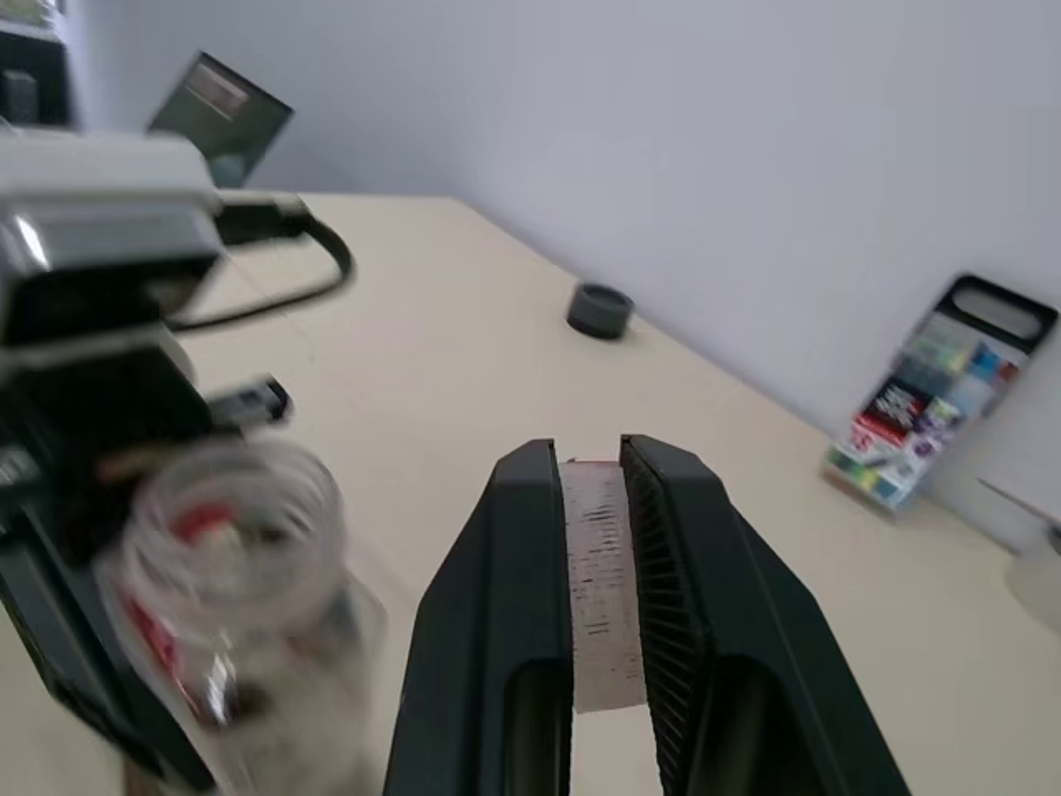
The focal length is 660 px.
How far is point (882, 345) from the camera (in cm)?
60.1
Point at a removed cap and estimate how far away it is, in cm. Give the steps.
Position in the image: (600, 312)
Endpoints: (571, 302), (627, 321)
Size in pixels = √((627 - 571)² + (321 - 302)²) = 59 px
True size ≈ 6.1 cm
Distance = focal length · true size / size in pixels = 660 · 6.1 / 59 = 68.2 cm
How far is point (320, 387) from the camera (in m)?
0.451
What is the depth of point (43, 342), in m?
0.148
